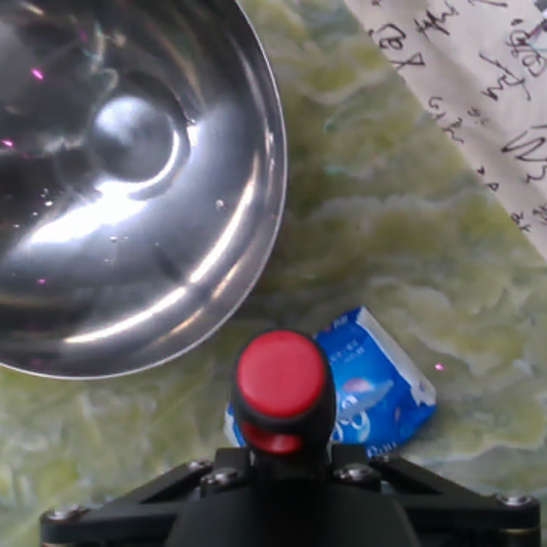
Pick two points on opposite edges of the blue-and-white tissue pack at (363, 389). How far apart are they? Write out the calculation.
Real size ≈ 10.4 cm
Endpoints: (316, 334), (407, 441)
Size in pixels = √((407 − 316)² + (441 − 334)²) = 140 px
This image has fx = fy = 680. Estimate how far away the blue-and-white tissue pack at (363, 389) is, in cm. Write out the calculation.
Distance = focal length × real size / size in pixels = 680 × 10.4 / 140 = 50.5 cm
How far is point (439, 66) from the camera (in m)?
0.483
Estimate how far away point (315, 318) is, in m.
0.541
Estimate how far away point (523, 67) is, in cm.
47.6
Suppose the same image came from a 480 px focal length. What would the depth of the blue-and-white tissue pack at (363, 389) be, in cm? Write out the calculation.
Distance = focal length × real size / size in pixels = 480 × 10.4 / 140 = 35.7 cm
